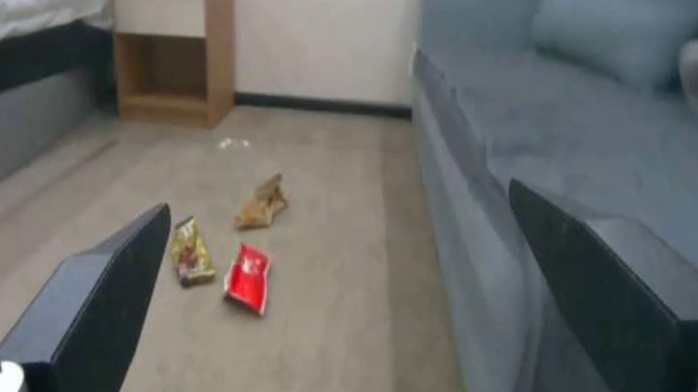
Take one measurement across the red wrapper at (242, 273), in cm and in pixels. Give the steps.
Actual span ≈ 8.1 cm
Opposite edges: (229, 267), (267, 286)
Span in pixels = √((267 - 229)² + (286 - 267)²) = 42 px
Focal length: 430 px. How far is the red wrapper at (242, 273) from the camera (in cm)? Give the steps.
Distance = focal length × actual span / span in pixels = 430 × 8.1 / 42 = 82.9 cm
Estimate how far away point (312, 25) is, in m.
1.91
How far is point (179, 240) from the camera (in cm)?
99.2
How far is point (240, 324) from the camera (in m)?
0.80
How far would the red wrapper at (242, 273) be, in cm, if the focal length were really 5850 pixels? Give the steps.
Distance = focal length × actual span / span in pixels = 5850 × 8.1 / 42 = 1128.2 cm
